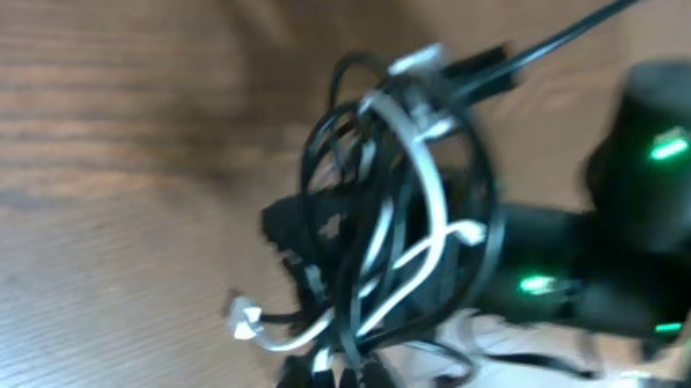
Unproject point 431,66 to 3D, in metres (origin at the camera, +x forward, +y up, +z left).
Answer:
(0.236, 0.057, -0.038)

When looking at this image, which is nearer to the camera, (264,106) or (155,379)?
(155,379)

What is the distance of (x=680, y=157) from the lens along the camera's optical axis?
18.4cm

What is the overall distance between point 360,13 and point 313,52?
0.06 metres

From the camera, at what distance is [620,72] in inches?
32.24

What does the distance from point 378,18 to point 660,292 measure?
0.31 m

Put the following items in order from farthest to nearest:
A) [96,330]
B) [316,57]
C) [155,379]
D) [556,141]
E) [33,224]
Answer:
[556,141] > [316,57] > [155,379] > [96,330] > [33,224]

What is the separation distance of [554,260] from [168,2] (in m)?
0.26

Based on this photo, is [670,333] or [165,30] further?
[165,30]

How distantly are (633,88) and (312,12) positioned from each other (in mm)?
260

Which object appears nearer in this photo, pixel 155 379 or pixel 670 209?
pixel 670 209

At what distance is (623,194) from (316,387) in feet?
0.55

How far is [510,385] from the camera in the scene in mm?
611

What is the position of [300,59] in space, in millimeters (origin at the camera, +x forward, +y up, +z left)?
(393, 99, 33)

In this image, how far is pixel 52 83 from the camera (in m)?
0.28

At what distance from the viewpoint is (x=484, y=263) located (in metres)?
0.23

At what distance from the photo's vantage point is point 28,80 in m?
0.27

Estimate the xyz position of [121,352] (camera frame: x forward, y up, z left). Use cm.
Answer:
(30.5, -9.3, 13.1)

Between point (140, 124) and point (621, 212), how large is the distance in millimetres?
256

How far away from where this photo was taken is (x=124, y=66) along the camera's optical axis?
0.30m

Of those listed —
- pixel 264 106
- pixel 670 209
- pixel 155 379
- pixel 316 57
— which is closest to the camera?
pixel 670 209

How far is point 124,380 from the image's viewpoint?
30.6cm

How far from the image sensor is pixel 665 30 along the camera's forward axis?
2.560ft
